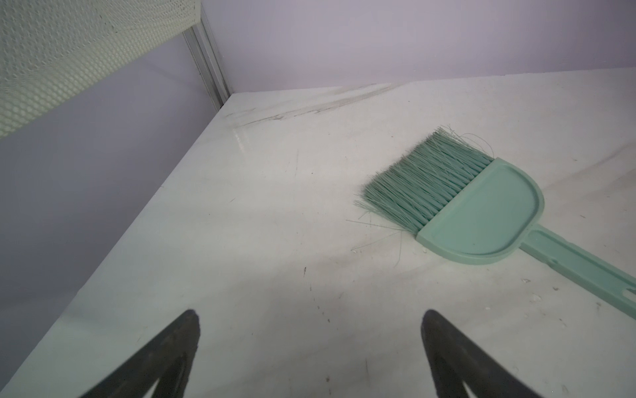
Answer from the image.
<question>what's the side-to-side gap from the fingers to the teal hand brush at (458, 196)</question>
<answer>About 13 cm right, I think.</answer>
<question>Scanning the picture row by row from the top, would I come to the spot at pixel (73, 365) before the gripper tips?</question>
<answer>No.</answer>
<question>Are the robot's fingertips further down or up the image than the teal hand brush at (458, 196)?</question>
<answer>In the image, the robot's fingertips appear further down.</answer>
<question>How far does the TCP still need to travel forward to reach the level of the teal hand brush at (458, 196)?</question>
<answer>I'd say 11 cm.</answer>
